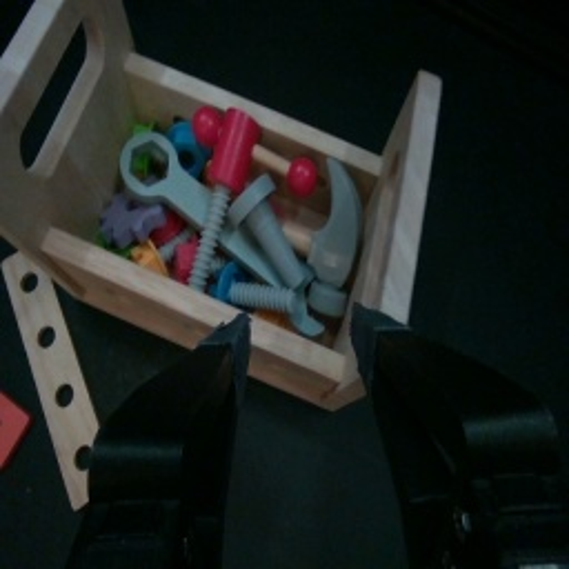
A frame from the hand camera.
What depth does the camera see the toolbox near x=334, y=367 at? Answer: 7.3 inches.
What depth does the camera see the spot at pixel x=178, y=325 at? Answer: 9.0 inches.
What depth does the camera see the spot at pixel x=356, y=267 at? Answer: 8.8 inches.
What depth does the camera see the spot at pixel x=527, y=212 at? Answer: 12.0 inches.
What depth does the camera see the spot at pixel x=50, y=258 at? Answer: 7.8 inches.
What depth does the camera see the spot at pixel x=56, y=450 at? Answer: 9.0 inches.
